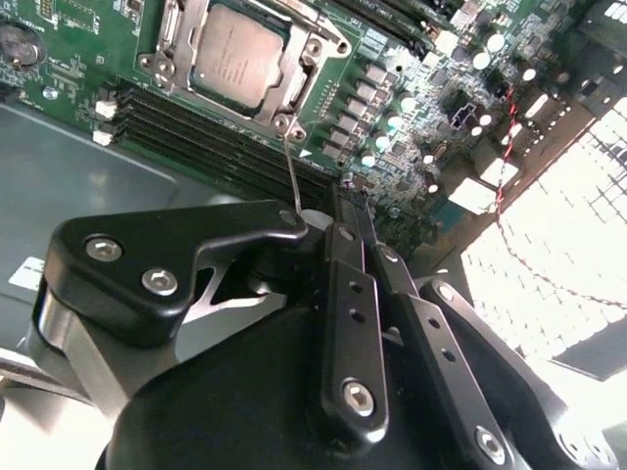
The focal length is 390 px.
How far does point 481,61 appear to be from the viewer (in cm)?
19.2

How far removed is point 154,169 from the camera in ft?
0.838

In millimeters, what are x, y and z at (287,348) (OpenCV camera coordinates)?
(-5, 23, 76)

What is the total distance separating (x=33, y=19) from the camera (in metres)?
0.208

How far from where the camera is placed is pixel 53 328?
0.075m

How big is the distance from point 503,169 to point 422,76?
0.217 feet

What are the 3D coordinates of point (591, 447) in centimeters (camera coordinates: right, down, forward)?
(5.9, 4.5, 8.1)

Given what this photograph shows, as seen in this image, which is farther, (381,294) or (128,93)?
(128,93)

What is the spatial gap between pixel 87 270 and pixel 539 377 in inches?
4.15

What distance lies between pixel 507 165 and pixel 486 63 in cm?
5.4

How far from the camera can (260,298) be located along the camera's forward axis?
11.0 cm

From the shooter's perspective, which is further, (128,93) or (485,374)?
(128,93)

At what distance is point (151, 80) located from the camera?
0.223 meters

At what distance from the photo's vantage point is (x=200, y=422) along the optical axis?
0.184 ft

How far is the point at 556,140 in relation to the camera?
0.194 meters

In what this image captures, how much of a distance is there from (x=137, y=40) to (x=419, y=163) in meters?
0.176

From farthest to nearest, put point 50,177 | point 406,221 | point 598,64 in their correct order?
1. point 406,221
2. point 50,177
3. point 598,64
